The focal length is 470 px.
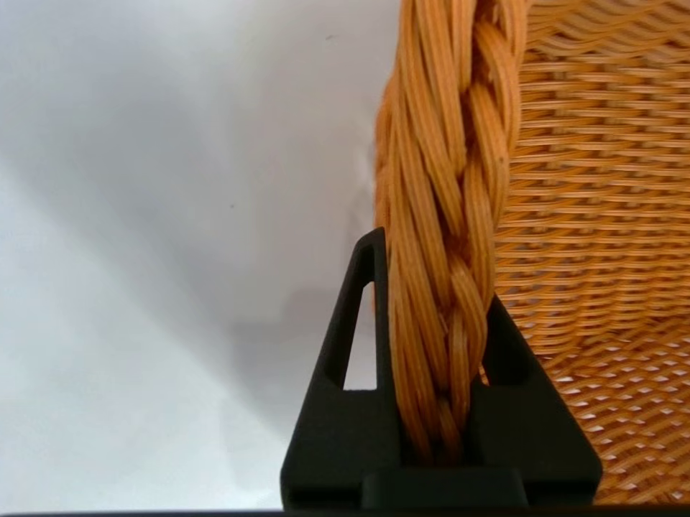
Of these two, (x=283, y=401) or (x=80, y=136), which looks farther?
(x=283, y=401)

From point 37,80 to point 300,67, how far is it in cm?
7.3

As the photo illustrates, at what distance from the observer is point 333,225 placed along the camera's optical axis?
0.17 metres

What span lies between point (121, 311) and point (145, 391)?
3.5cm

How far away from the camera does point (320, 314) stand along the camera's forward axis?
18.6 centimetres

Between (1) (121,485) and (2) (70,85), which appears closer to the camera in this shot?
(2) (70,85)

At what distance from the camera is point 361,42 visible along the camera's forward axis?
5.98 inches

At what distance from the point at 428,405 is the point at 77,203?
0.12m

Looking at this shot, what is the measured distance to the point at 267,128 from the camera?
0.15 m

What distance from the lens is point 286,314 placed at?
182 mm

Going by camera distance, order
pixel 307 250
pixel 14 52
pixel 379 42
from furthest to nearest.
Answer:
pixel 307 250 → pixel 379 42 → pixel 14 52

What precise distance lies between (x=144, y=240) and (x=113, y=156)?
0.091 feet

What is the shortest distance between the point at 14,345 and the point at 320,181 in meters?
0.11

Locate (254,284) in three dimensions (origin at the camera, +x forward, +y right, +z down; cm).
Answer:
(17.3, -3.3, 1.0)

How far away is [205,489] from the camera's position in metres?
0.20

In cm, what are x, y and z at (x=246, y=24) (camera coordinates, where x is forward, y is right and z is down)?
(14.1, -2.9, -7.0)

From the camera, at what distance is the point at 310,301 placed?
18.3 centimetres

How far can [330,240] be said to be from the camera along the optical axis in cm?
17.6

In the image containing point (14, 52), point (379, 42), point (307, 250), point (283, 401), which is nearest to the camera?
point (14, 52)

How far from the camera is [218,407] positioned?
0.19 meters

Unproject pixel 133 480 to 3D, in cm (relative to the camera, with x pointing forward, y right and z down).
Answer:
(19.0, -8.4, 8.9)

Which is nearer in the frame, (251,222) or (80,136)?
(80,136)

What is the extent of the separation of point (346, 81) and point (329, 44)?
1.2 centimetres
